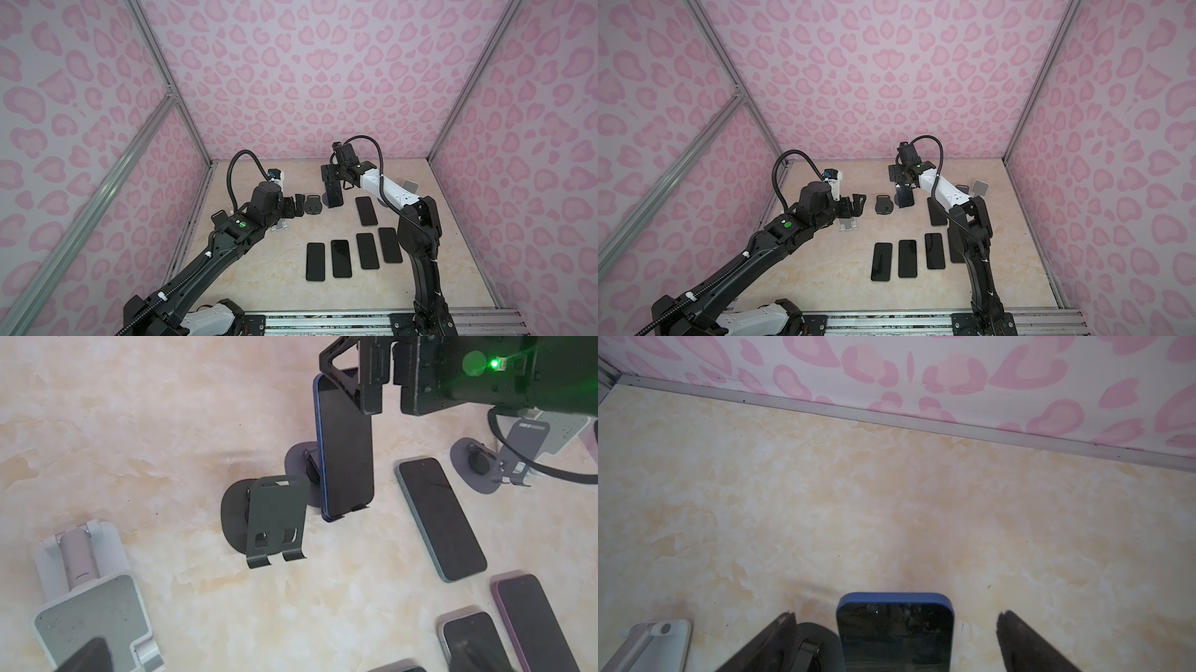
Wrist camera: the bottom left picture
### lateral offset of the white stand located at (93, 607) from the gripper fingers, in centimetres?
left 12.5

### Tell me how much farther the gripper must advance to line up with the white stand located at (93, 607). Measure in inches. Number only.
4.4

